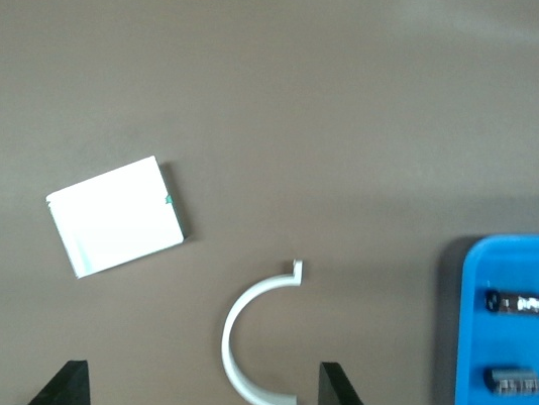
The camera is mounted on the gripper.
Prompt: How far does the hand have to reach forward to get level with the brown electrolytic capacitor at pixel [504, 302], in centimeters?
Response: approximately 26.6 cm

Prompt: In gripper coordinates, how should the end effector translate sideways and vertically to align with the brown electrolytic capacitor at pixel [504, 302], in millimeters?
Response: 317 mm to the right, 36 mm down

